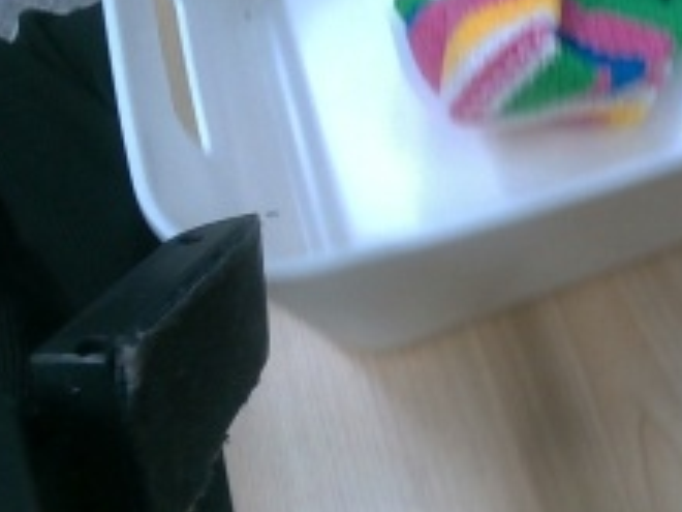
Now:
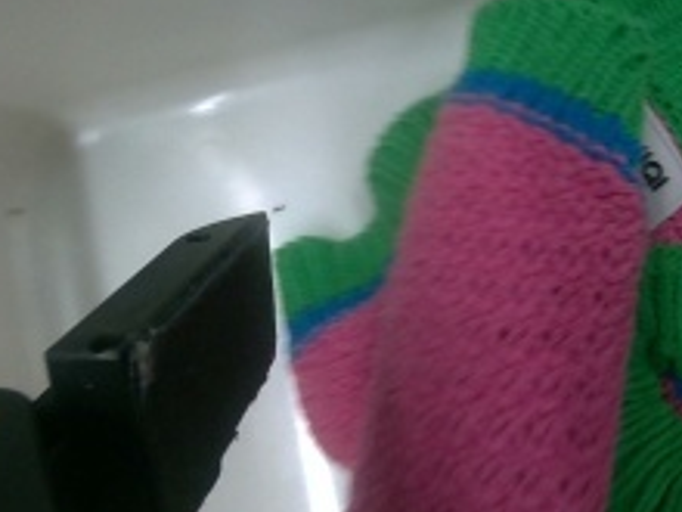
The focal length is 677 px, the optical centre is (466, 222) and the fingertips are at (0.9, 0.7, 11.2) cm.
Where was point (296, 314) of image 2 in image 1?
[407, 13]
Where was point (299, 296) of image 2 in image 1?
[409, 8]
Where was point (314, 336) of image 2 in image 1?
[421, 16]
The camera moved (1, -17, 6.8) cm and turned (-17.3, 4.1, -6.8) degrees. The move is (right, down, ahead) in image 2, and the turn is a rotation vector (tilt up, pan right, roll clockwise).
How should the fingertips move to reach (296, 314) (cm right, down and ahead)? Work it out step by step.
Match in image 1: (407, 13)
Lens distortion: small
With the camera's turn undone = (407, 13) rotated by (17.3, -4.1, 6.8) degrees = (387, -255)
Parallax in y = -255 − 314 = -569 px
Pixels from centre = -255 − 222 = -477 px
Depth = (focal length × move down − pixels from centre × move ahead) / parallax = (677 × (-17) − (-477) × 6.8) / (-569) = (-11509 − (-3243.6)) / (-569) = -8265.4 / (-569) = 14.5 cm
Right of the camera = (x − centre x) × depth / focal length = (296 − 466) × 14.5 / 677 = -3.6 cm
Down from the camera = (y − centre y) × depth / focal length = (314 − 222) × 14.5 / 677 = 2.0 cm
From the fingertips = (right, down, depth) − fingertips = (-3.6, 2.0, 14.5) − (0.9, 0.7, 11.2) = (-4.5, 1.3, 3.3) cm
Between the fingers? no
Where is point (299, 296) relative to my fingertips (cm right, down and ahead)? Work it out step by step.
Match in image 1: (409, 8)
Lens distortion: small
With the camera's turn undone = (409, 8) rotated by (17.3, -4.1, 6.8) degrees = (390, -262)
Parallax in y = -262 − 296 = -558 px
Pixels from centre = -262 − 222 = -484 px
Depth = (focal length × move down − pixels from centre × move ahead) / parallax = (677 × (-17) − (-484) × 6.8) / (-558) = (-11509 − (-3291.2)) / (-558) = -8217.8 / (-558) = 14.7 cm
Right of the camera = (x − centre x) × depth / focal length = (299 − 466) × 14.7 / 677 = -3.6 cm
Down from the camera = (y − centre y) × depth / focal length = (296 − 222) × 14.7 / 677 = 1.6 cm
From the fingertips = (right, down, depth) − fingertips = (-3.6, 1.6, 14.7) − (0.9, 0.7, 11.2) = (-4.5, 0.9, 3.5) cm
Between the fingers? no
